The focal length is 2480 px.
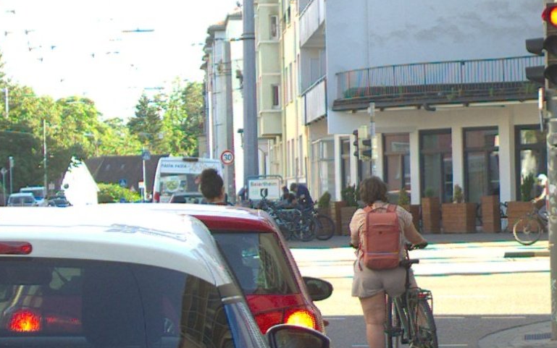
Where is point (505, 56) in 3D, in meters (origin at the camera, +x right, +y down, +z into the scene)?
(6.80, -3.50, 74.04)

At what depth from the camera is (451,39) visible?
74.0 meters

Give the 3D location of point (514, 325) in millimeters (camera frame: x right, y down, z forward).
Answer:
(2538, 1623, 26639)

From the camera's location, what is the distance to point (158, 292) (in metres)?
5.98

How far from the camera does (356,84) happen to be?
7409 centimetres

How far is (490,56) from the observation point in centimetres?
7400

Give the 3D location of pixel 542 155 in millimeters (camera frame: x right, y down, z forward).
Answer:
(7498, -528, 70336)

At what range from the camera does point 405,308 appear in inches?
802

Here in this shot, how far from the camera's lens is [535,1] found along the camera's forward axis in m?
74.1

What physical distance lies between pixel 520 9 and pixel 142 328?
68.9m

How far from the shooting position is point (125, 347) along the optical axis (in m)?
5.81

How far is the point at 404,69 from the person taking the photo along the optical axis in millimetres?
73875

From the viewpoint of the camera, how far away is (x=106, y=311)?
18.9 feet
